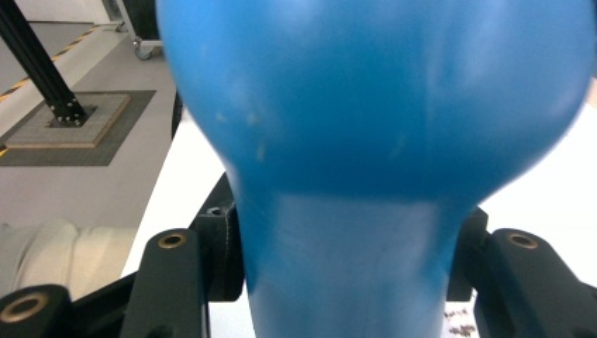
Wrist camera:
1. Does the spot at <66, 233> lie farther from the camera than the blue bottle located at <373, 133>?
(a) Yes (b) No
a
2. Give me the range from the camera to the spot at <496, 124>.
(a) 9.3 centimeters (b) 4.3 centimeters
b
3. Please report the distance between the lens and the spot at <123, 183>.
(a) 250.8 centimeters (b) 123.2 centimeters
b
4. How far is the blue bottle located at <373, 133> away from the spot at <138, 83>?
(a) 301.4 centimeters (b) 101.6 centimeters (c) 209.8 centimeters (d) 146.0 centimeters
c
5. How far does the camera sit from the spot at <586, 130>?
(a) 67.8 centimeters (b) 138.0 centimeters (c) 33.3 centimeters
c
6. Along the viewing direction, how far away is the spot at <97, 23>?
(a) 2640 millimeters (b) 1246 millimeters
a
